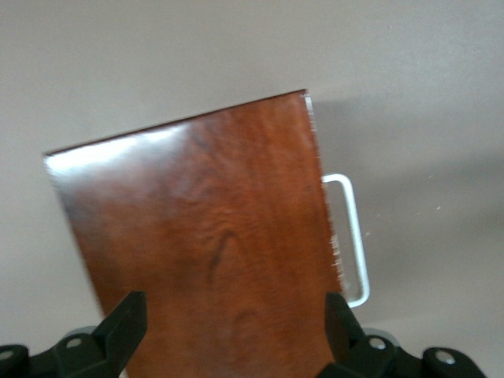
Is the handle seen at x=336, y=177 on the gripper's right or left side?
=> right
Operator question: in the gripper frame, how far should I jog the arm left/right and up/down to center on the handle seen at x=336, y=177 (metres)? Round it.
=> right: 0.14 metres, then up: 0.06 metres
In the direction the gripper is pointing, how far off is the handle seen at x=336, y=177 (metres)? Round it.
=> 0.34 metres
